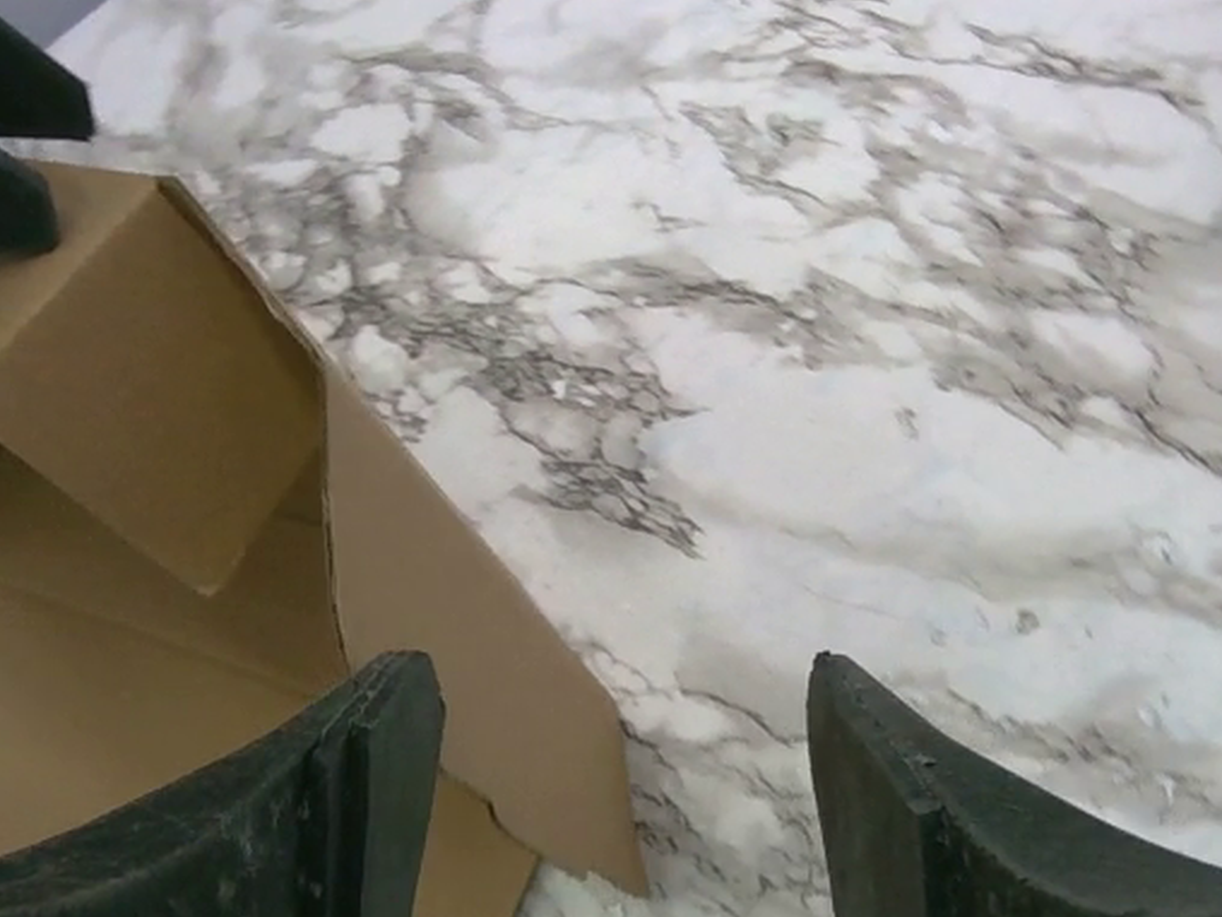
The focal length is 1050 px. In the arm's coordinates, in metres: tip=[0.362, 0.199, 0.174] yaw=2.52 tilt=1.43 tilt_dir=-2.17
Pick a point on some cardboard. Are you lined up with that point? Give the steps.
Cardboard: pixel (73, 410)
Where the gripper would land if it went straight down: (770, 915)
Gap right in the picture ≈ -0.104 m
Gap up in the picture ≈ 0.061 m
Picture right, in the arm's axes = (cos(yaw), sin(yaw)) = (cos(2.52), sin(2.52)) = (-0.813, 0.582)
Picture up, in the arm's axes = (-sin(yaw), cos(yaw)) = (-0.582, -0.813)
Move = gap right × picture right + gap up × picture up = -0.104 × (-0.813, 0.582) + 0.061 × (-0.582, -0.813) = (0.049, -0.110) m
Goal = tip + move = (0.362, 0.199) + (0.049, -0.110) = (0.411, 0.089) m
Length of the move = √(0.049² + (-0.110)²) = 0.120 m
Lined up (within 0.02 m)? 0.120 ≥ 0.02, so no
